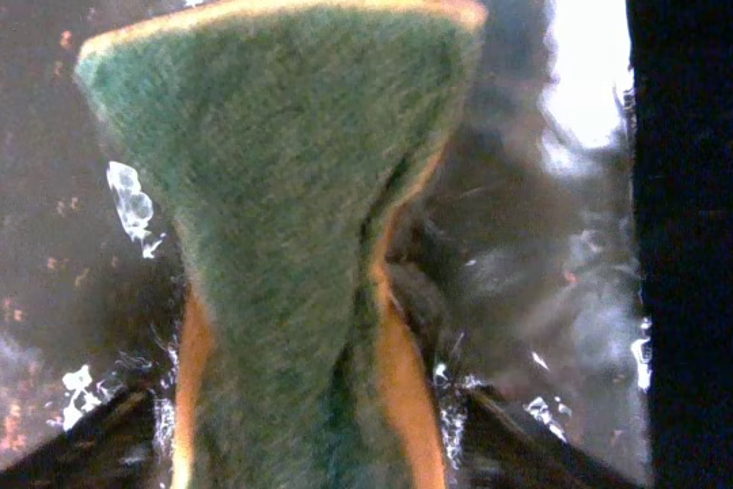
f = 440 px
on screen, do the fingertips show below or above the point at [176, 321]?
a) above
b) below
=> b)
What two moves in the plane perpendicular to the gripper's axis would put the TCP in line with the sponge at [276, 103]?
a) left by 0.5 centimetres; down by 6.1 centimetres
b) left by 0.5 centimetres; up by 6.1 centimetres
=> b)
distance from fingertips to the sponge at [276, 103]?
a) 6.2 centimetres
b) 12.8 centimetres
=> a)
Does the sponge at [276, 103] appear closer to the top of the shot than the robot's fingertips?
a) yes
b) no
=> a)
